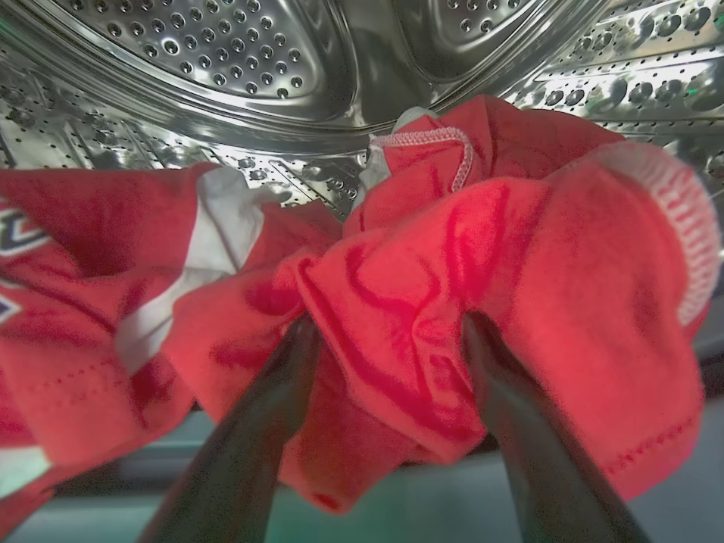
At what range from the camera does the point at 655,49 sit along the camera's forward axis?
10.12 inches

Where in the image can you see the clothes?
(550, 263)

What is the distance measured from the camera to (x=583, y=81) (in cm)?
30.1

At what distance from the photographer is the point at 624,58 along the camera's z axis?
11.02 inches

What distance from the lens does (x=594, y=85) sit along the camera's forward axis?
0.987 feet

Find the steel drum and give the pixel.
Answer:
(247, 45)

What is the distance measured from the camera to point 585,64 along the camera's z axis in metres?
0.30

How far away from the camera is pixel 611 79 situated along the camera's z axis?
0.960 feet

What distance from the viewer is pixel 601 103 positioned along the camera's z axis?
29.8 cm

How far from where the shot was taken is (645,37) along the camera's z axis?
263 mm
